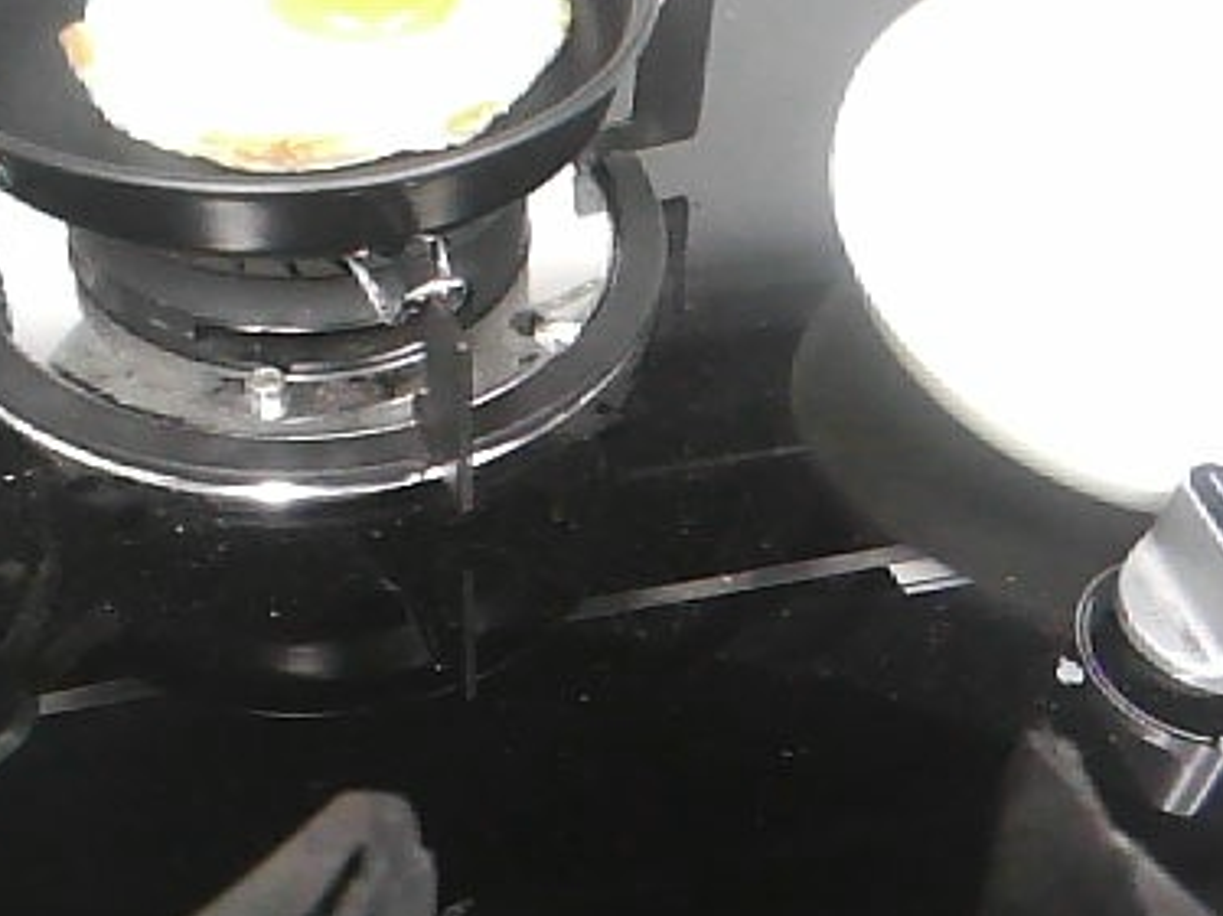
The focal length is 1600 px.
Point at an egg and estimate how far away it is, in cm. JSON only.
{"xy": [252, 44], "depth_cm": 33.9}
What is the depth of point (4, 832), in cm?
28.9
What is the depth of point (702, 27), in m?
0.407
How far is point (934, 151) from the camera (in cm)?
41.7
